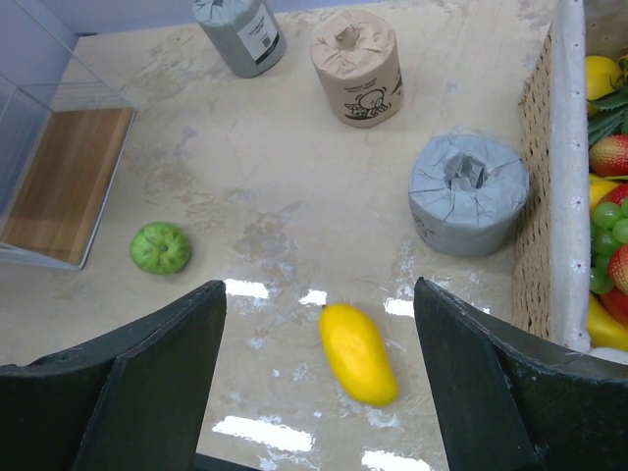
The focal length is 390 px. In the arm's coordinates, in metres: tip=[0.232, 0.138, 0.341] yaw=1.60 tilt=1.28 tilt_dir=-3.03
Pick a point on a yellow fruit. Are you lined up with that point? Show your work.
Yellow fruit: at (351, 339)
Going straight down, the gripper lands at: (399, 362)
Offset right in the picture ≈ -0.043 m
Offset up in the picture ≈ 0.021 m
Picture right, in the arm's axes = (cos(yaw), sin(yaw)) = (cos(1.60), sin(1.60)) = (-0.029, 1.000)
Picture up, in the arm's axes = (-sin(yaw), cos(yaw)) = (-1.000, -0.029)
Move = offset right * picture right + offset up * picture up = -0.043 * (-0.029, 1.000) + 0.021 * (-1.000, -0.029) = (-0.020, -0.044) m
Target = tip + move = (0.232, 0.138) + (-0.020, -0.044) = (0.212, 0.094) m
Length of the move = sqrt((-0.020)^2 + (-0.044)^2) = 0.048 m
Lined up (within 0.02 m)? 0.048 >= 0.02, so no
